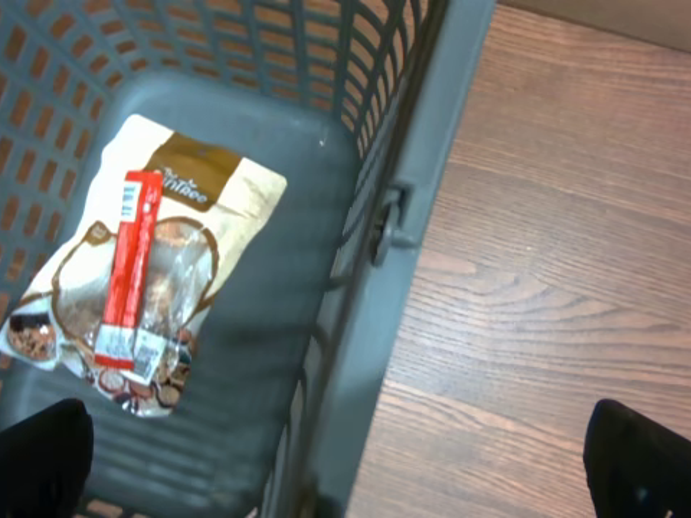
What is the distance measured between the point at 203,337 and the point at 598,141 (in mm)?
402

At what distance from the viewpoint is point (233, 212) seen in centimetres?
38.2

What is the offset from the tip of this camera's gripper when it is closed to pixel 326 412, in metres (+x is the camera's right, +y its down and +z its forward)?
(-0.002, 0.013, 0.048)

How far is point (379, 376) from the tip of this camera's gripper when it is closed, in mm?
50

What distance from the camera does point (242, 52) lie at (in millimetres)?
342

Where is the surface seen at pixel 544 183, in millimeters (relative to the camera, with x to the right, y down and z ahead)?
(185, -70, 440)

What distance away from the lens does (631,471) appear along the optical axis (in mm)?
73

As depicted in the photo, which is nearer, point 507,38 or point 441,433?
point 441,433

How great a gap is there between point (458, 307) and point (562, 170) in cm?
16.2

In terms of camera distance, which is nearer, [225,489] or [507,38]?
[225,489]

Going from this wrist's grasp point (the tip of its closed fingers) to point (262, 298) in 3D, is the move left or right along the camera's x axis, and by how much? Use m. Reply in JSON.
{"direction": "left", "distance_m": 0.066}

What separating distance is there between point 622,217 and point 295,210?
30.0 cm

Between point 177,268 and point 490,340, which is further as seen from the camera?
point 490,340

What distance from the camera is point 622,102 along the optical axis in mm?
450

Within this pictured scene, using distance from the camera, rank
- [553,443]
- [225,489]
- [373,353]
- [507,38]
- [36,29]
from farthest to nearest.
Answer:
[507,38] > [553,443] > [225,489] > [36,29] > [373,353]

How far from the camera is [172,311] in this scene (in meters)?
0.36

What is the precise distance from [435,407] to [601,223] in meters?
0.23

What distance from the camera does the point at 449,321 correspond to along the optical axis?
0.42 m

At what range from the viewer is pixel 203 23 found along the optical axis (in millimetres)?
320

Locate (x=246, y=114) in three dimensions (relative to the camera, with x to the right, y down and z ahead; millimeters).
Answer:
(-87, -127, 407)

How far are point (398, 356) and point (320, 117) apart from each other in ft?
0.72

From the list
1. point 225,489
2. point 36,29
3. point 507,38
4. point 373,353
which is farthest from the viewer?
point 507,38

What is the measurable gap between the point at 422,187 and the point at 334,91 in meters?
0.24

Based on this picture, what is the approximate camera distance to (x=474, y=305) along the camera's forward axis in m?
0.43

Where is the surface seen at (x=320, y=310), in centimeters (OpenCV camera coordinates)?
(-2.1, 4.1, 37.5)

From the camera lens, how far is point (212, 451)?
381 mm

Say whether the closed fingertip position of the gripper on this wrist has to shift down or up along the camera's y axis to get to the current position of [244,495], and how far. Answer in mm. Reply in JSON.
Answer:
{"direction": "down", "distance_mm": 160}
